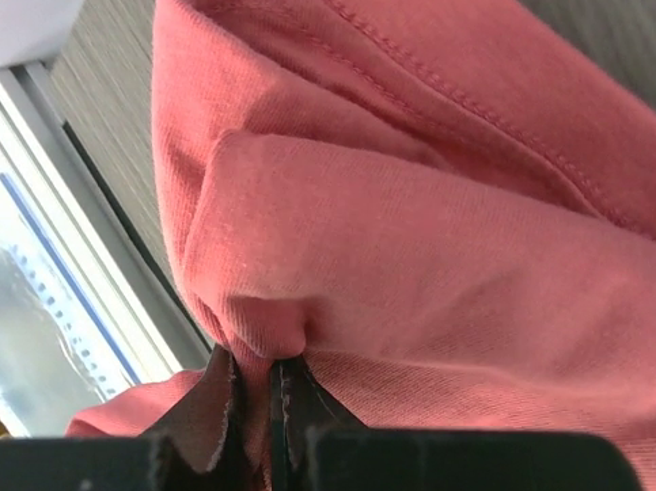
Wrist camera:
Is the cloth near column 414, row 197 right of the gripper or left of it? Right.
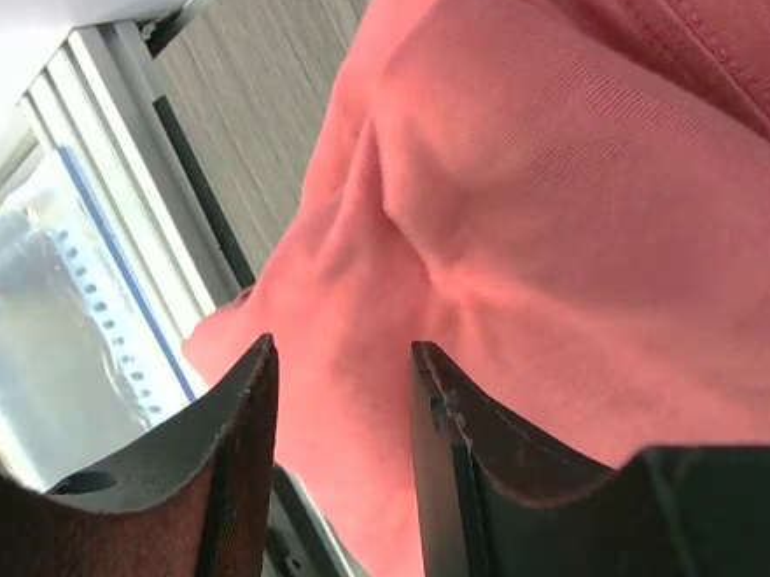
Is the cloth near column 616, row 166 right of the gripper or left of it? Right.
